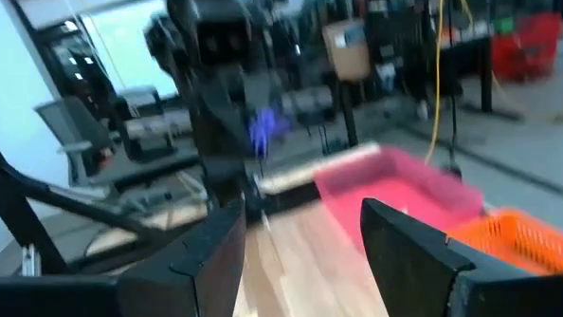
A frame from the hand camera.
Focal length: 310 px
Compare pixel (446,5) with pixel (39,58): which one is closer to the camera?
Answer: Pixel (446,5).
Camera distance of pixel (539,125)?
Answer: About 2.5 metres.
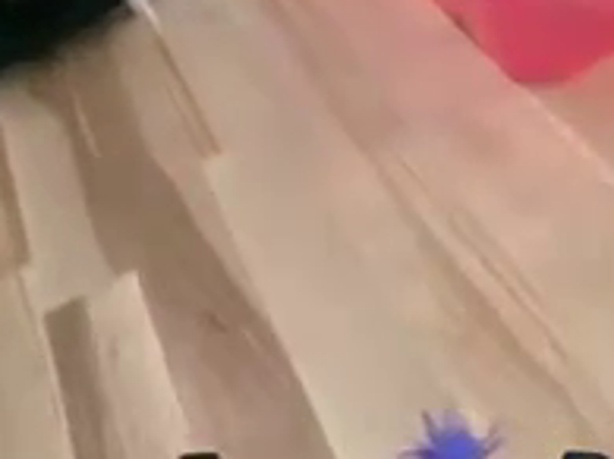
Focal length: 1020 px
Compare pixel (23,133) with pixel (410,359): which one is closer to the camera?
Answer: Pixel (410,359).
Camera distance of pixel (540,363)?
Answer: About 0.3 metres.
